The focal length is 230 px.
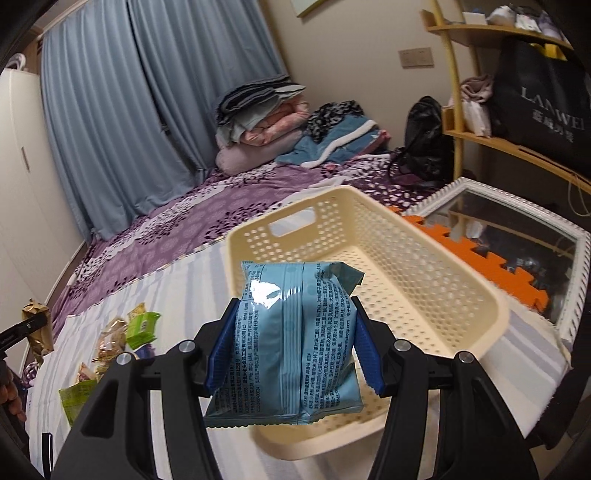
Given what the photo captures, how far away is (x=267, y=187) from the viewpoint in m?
1.03

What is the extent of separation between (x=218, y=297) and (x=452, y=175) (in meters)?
0.80

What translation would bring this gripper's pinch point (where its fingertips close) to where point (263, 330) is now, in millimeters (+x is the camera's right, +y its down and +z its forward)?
(-15, 1, -36)

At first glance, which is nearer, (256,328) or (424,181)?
(256,328)

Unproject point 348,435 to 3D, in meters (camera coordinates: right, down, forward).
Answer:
(0.028, 0.102, 0.085)

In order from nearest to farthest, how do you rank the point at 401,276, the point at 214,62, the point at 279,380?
the point at 279,380 → the point at 401,276 → the point at 214,62

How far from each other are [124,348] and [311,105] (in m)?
1.72

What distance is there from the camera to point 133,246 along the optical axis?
0.96m

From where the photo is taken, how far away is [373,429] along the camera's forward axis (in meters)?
0.08

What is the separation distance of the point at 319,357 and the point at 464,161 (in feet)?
3.27

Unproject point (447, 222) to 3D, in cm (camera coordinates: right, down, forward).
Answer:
(30.1, -4.2, 37.3)

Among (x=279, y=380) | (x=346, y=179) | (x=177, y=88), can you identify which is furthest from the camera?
(x=177, y=88)

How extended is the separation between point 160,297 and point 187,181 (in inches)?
46.12

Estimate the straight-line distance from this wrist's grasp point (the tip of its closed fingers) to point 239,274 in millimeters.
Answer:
147

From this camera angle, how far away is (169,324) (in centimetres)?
34.7

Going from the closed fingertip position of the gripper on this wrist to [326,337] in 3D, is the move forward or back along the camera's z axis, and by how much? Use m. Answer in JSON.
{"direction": "back", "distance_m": 0.033}

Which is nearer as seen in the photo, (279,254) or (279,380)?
(279,380)

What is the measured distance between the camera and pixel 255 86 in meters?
1.07

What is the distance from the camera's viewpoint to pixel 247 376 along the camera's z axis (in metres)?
0.09

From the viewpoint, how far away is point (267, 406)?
8.6 centimetres

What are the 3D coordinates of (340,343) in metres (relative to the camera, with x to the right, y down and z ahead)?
(0.021, 0.046, 0.096)

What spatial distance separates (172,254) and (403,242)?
78.6 cm

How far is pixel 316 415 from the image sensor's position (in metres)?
0.09

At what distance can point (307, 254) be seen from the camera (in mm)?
362

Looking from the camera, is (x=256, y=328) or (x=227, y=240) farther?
(x=227, y=240)

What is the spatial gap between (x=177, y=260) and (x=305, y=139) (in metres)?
0.97

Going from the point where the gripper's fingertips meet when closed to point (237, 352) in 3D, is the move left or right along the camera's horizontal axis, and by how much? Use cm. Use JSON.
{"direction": "left", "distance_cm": 2.6}
